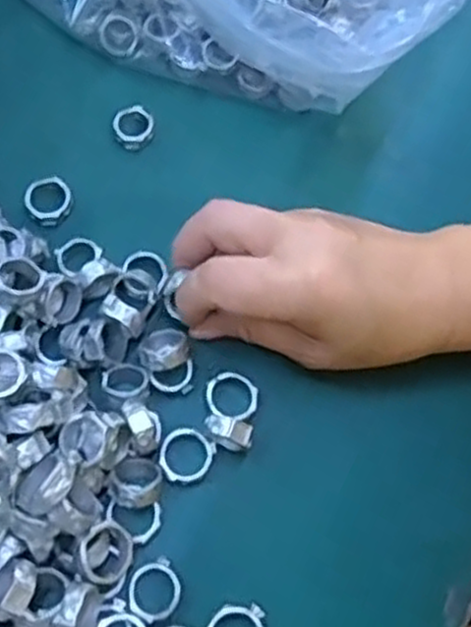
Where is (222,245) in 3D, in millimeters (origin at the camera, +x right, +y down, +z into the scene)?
(-6, -30, 323)

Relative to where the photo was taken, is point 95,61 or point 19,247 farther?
point 95,61

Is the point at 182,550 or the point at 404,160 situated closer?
the point at 182,550

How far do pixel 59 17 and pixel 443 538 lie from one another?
1.074 ft

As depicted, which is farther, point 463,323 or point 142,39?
point 142,39

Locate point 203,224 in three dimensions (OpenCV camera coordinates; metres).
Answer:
(-0.014, -0.039, 0.323)

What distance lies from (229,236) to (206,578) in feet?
0.452

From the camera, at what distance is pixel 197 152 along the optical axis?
15.59 inches

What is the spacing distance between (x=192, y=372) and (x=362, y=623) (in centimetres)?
12.2

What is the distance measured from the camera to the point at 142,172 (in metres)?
0.394

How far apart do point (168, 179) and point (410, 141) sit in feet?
0.443

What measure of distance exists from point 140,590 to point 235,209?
0.156 meters

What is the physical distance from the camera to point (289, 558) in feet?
1.089

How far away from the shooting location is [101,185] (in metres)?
0.393

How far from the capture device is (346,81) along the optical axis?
355 mm

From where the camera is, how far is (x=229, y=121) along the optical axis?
40.6cm

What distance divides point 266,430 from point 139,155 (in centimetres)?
15.5

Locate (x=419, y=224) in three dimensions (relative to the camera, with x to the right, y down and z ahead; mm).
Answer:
(95, -47, 395)

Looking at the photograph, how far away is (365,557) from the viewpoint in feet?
1.104

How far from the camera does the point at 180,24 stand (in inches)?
15.80

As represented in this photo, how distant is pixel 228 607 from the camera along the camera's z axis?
12.53 inches
